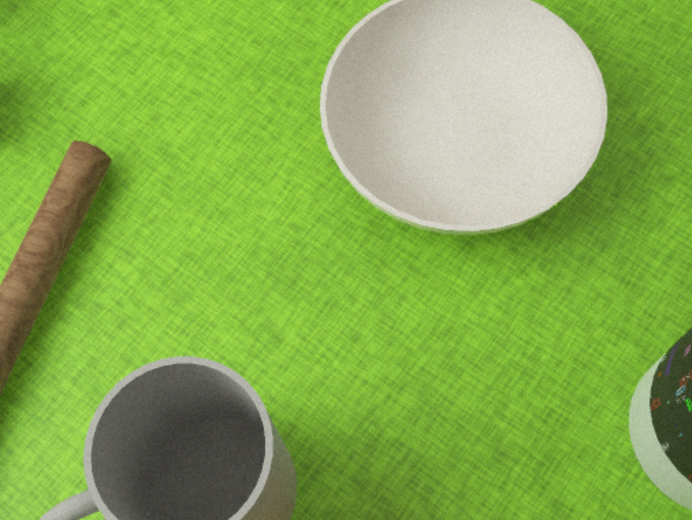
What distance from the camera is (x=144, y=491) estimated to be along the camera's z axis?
0.442 m

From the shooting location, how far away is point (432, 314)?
1.620 feet

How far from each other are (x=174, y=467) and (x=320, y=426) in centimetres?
7.8

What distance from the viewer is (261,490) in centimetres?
35.5

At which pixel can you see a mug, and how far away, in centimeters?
(181,467), 46.3 centimeters

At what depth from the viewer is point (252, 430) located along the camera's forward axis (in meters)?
0.469

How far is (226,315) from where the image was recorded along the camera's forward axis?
498 millimetres

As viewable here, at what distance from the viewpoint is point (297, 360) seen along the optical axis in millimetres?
487

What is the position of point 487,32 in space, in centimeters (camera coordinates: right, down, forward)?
(8.3, -13.3, 53.7)

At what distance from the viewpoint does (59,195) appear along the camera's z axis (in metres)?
0.502

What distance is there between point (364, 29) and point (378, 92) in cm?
3.8

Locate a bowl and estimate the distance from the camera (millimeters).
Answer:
(462, 108), 537 millimeters

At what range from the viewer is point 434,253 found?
50.7 centimetres

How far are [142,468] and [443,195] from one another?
22.0cm

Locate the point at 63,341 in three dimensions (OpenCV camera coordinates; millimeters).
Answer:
(-155, 45, 496)
